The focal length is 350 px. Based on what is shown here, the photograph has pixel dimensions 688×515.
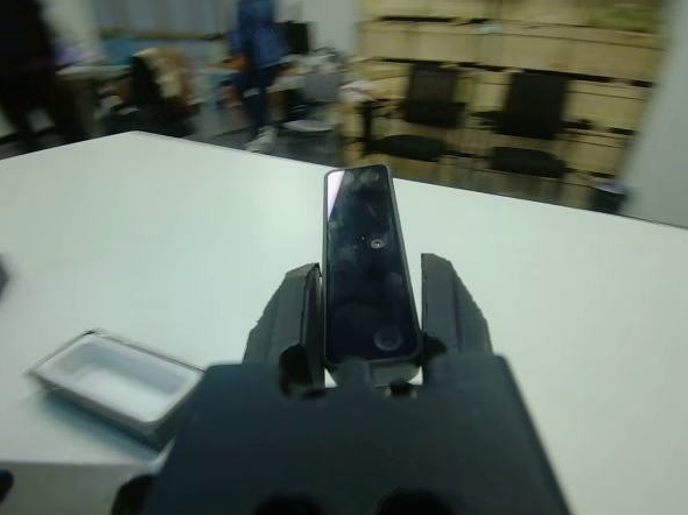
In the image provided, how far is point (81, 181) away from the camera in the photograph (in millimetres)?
598

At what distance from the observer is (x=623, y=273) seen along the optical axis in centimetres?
40.1

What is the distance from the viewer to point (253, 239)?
1.452ft

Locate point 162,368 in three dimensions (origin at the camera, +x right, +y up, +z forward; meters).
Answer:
(-0.120, -0.074, 0.232)

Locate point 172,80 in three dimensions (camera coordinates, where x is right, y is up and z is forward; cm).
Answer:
(-111.7, 114.7, 240.0)

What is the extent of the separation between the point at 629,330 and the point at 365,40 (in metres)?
3.52

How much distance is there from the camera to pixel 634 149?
2312mm

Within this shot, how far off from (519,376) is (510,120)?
2.63m

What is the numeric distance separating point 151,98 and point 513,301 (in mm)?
2772

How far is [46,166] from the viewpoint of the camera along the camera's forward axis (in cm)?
65.6

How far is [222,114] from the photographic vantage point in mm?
4429

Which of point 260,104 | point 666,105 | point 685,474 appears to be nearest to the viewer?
point 685,474

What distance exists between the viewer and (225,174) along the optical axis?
25.80 inches

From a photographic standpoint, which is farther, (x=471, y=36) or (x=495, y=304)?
(x=471, y=36)

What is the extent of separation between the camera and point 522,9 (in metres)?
2.51

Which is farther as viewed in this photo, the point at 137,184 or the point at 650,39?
the point at 650,39

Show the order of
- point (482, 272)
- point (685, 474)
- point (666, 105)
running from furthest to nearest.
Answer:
point (666, 105)
point (482, 272)
point (685, 474)

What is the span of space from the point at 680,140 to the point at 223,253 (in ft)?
9.02

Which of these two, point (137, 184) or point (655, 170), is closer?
point (137, 184)

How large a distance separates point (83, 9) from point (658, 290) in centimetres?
501.0

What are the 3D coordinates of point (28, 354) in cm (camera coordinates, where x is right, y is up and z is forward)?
(-24.1, -7.5, 26.9)

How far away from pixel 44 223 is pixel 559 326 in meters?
0.61

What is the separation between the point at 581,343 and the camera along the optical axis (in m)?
0.29
